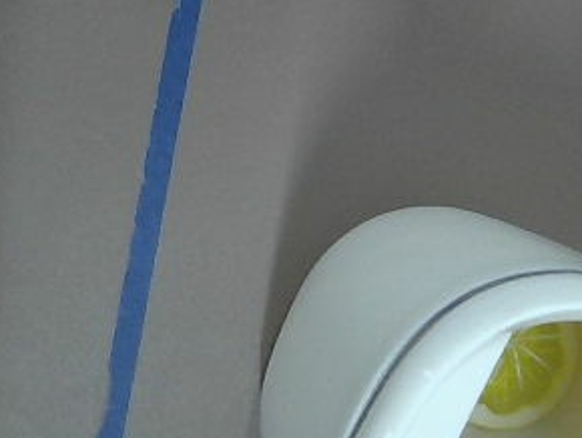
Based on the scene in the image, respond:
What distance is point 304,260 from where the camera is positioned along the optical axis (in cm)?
35.1

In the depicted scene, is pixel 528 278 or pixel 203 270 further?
pixel 203 270

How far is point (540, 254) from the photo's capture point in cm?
25.9

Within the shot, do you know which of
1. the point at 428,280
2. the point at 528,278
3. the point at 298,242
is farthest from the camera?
the point at 298,242

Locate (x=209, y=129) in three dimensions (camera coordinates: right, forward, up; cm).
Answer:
(-2.9, 33.5, 3.2)

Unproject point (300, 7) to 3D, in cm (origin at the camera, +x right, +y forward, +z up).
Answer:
(0.3, 33.1, 7.7)

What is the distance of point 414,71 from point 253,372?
0.13 meters

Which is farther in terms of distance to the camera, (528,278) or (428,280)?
(428,280)

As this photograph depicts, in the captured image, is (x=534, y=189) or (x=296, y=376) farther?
(x=534, y=189)

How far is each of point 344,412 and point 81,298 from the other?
13.7cm

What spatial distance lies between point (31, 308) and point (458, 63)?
7.12 inches

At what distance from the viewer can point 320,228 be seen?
13.74 inches

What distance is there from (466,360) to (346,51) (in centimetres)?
15.0

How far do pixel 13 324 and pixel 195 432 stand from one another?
79 mm

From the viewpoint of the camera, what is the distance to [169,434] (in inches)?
14.03

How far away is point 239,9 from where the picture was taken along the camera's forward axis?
1.074 feet

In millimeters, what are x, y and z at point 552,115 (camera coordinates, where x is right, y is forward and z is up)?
(99, 354, 39)

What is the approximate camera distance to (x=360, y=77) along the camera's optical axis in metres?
0.34

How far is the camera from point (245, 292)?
13.77 inches

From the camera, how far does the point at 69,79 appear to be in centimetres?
32.3

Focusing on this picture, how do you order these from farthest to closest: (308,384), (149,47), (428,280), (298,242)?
1. (298,242)
2. (149,47)
3. (308,384)
4. (428,280)

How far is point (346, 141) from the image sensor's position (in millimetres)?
344

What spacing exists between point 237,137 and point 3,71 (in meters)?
0.09
